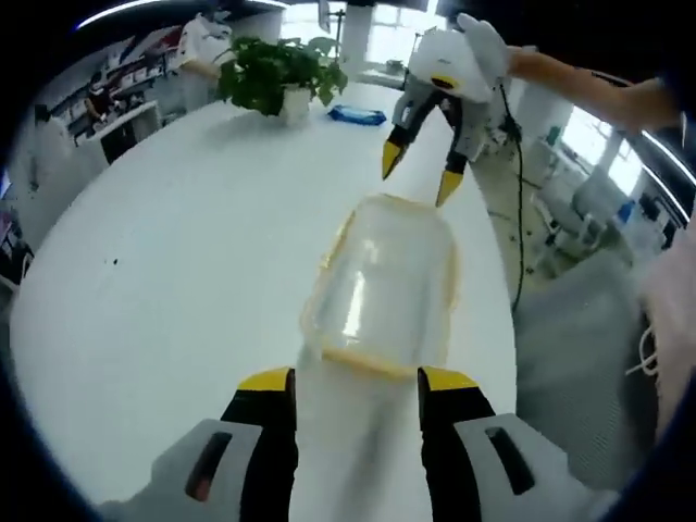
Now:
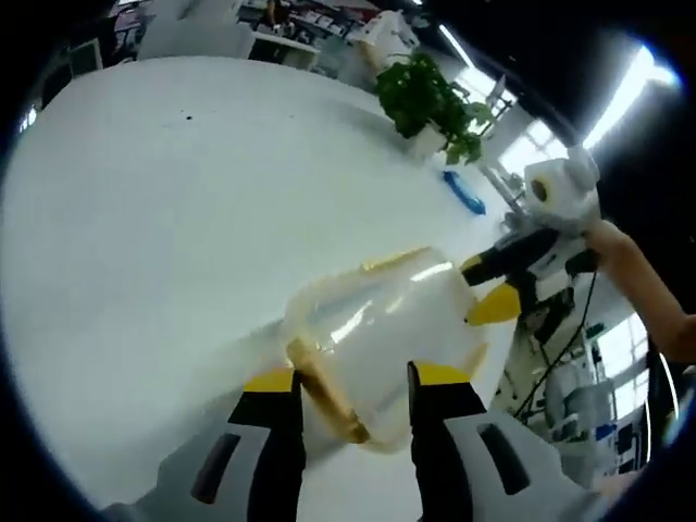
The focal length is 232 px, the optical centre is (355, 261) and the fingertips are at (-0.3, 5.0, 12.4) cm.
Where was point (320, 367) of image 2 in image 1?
[353, 357]
